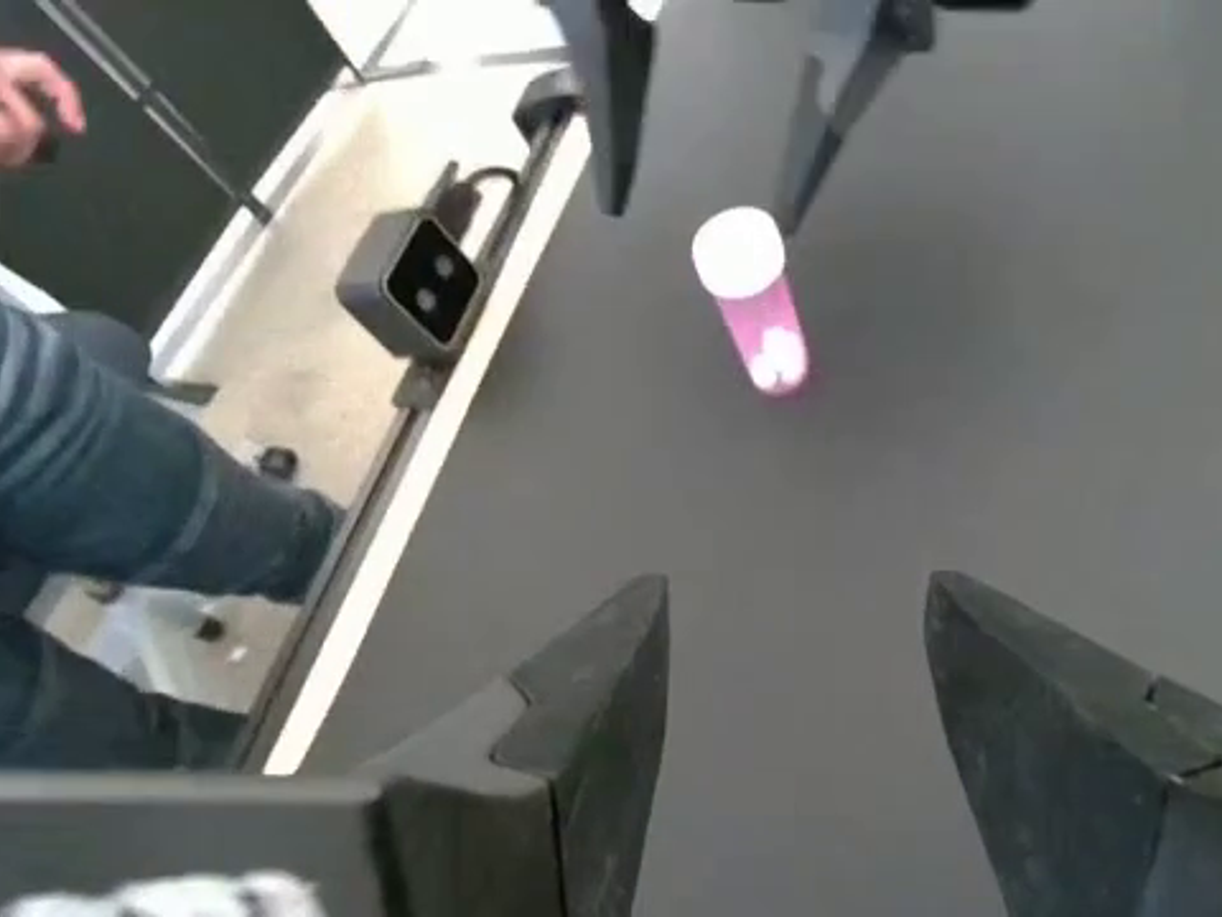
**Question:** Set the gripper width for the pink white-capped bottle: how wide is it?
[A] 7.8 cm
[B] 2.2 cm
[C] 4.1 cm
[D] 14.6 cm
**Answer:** B

